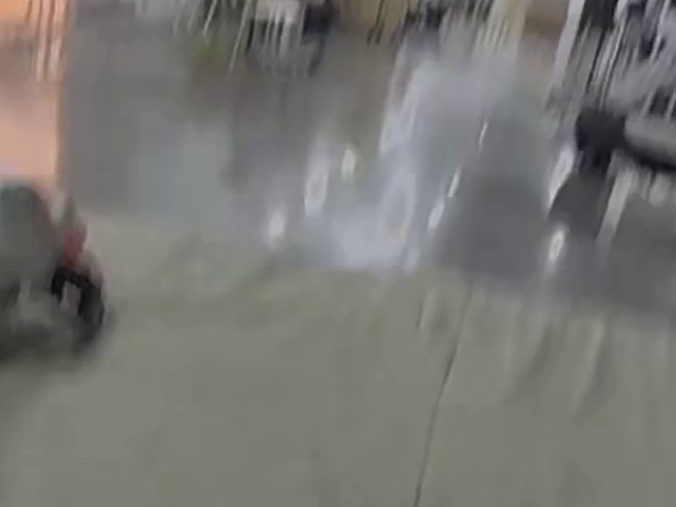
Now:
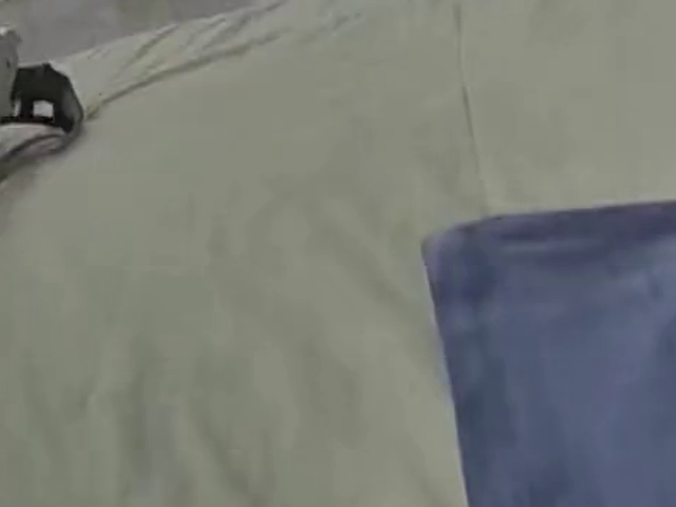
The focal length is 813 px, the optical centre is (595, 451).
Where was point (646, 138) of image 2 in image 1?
out of view
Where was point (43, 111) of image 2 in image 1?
[70, 297]
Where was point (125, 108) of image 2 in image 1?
[141, 335]
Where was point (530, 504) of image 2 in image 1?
out of view
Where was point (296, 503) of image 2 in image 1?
out of view
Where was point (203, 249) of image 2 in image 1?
out of view
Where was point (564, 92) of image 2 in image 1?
out of view
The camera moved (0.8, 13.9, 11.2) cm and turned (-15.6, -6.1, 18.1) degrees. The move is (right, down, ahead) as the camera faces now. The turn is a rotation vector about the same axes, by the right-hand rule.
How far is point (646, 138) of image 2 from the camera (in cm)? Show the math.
In image 1: out of view, so can't triangulate
Depth ≈ 48.7 cm
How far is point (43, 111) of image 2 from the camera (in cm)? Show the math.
In image 1: (70, 297)
Lens distortion: too large to triangulate
Depth ≈ 60.9 cm
